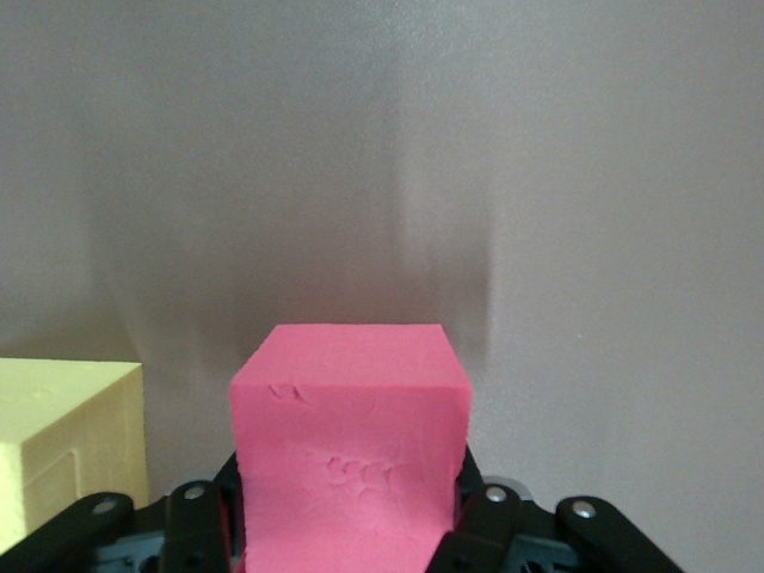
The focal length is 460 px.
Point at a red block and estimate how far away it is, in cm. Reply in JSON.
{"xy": [351, 412], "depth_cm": 11.5}
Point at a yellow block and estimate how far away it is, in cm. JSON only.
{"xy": [73, 444], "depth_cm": 13.5}
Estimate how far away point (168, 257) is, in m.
0.168
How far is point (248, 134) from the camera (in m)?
0.162
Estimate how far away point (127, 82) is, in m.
0.157
